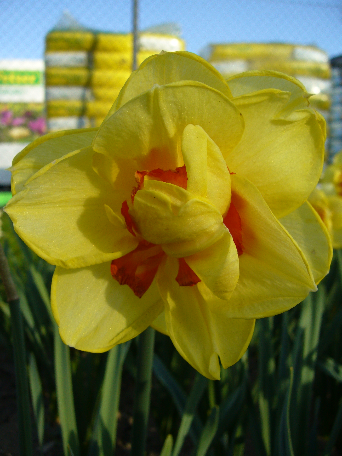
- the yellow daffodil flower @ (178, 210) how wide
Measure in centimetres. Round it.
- 9 cm
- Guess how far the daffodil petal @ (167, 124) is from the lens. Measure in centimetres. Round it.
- 15 cm
